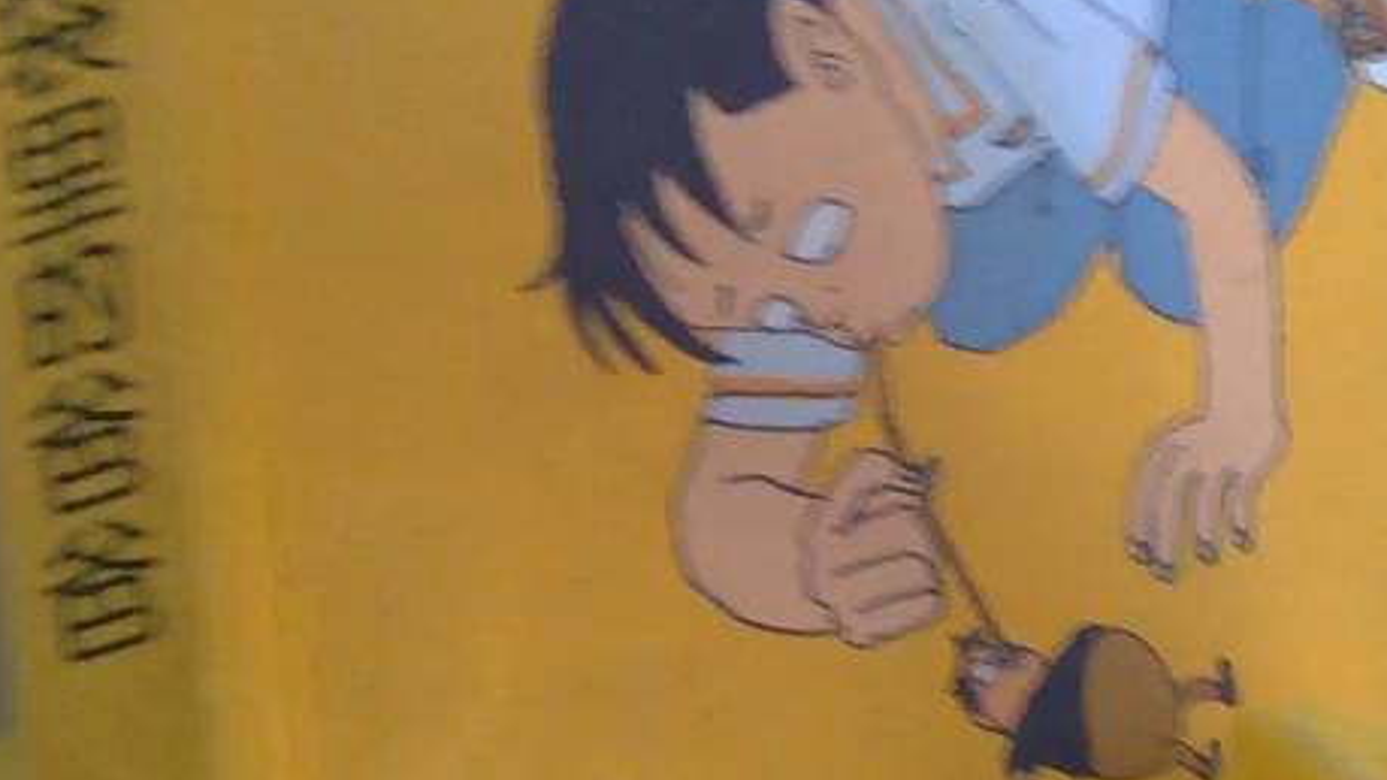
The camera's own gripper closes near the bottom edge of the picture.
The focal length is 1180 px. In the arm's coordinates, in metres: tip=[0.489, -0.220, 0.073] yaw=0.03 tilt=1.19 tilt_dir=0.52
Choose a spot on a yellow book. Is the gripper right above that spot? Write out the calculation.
Yellow book: pixel (1050, 95)
Going straight down, the gripper lands at: (743, 764)
Offset right in the image ≈ 0.019 m
Offset up in the image ≈ 0.055 m
Image right, in the arm's axes = (cos(yaw), sin(yaw)) = (cos(0.03), sin(0.03)) = (1.000, 0.030)
Image up, in the arm's axes = (-sin(yaw), cos(yaw)) = (-0.030, 1.000)
Move = offset right × image right + offset up × image up = 0.019 × (1.000, 0.030) + 0.055 × (-0.030, 1.000) = (0.017, 0.056) m
New position = tip + move = (0.489, -0.220) + (0.017, 0.056) = (0.506, -0.164) m
Distance to move = √(0.017² + 0.056²) = 0.059 m
Lined up (within 0.02 m)? 0.059 ≥ 0.02, so no
